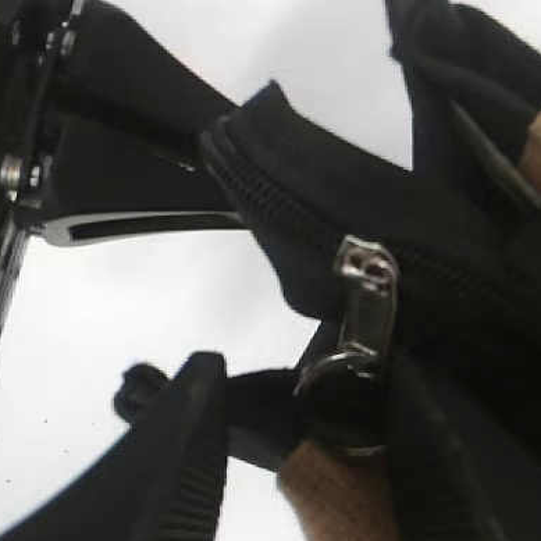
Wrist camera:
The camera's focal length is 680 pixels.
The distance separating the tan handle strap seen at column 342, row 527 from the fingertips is 2 centimeters.
